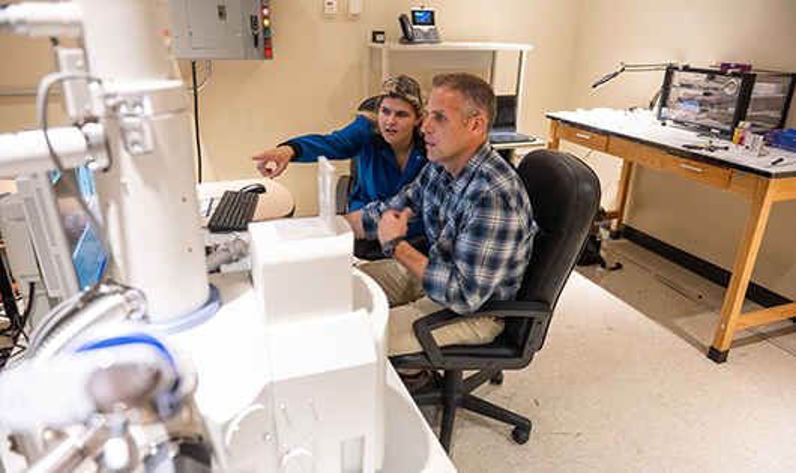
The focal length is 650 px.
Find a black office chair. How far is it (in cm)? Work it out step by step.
Pixel: (532, 304)
Edge pixels: (442, 445), (583, 165)
Size in the image = √((583 − 442)² + (445 − 165)²) = 313 px
Physical size ≈ 119.6 cm
Distance = focal length × physical size ÷ size in the image = 650 × 119.6 ÷ 313 = 248.4 cm
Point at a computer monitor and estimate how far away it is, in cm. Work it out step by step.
Pixel: (63, 228)
Edge pixels: (51, 171), (75, 293)
Size in the image = √((75 − 51)² + (293 − 171)²) = 124 px
Physical size ≈ 33.3 cm
Distance = focal length × physical size ÷ size in the image = 650 × 33.3 ÷ 124 = 174.6 cm
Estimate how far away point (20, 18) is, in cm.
139.6
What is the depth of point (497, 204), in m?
2.389
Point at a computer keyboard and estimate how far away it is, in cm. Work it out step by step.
Pixel: (233, 212)
Edge pixels: (208, 228), (259, 194)
Size in the image = √((259 − 208)² + (228 − 194)²) = 61 px
Physical size ≈ 26.3 cm
Distance = focal length × physical size ÷ size in the image = 650 × 26.3 ÷ 61 = 280.2 cm
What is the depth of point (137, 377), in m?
1.336
